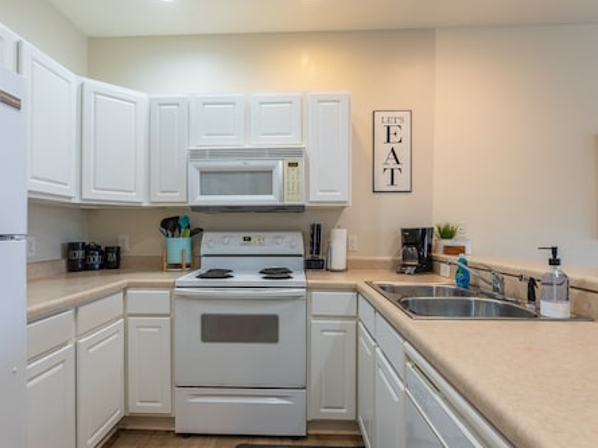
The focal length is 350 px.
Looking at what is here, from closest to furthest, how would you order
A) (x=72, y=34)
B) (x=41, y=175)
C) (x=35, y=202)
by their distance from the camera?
(x=41, y=175) < (x=35, y=202) < (x=72, y=34)

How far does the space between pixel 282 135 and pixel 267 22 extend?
0.85 meters

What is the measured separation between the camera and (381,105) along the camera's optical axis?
2622mm

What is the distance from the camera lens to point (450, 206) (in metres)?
2.63

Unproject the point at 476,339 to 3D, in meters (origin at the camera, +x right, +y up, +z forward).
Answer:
(0.45, -0.30, 0.91)

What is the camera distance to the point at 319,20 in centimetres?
247

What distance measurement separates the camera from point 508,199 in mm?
2620

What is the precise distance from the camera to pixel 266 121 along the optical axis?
7.60 ft

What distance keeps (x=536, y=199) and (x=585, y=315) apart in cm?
174

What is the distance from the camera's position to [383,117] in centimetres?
262

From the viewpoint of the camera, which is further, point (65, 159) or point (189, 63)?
point (189, 63)

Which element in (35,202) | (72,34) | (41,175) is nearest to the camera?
(41,175)

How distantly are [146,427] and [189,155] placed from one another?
1676mm

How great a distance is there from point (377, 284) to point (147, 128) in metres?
1.81

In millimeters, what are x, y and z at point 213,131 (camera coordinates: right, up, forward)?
(-580, 621, 2324)

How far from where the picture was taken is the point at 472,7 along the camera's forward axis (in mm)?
2372

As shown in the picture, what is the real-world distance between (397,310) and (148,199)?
1.82 m

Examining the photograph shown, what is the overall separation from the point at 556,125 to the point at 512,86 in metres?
0.43

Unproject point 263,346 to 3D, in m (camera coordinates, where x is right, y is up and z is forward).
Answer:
(-0.21, -0.69, 1.94)

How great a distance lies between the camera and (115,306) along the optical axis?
1.84m

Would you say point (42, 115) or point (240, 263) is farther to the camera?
point (240, 263)

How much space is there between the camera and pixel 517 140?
263cm

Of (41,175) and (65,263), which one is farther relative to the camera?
(65,263)
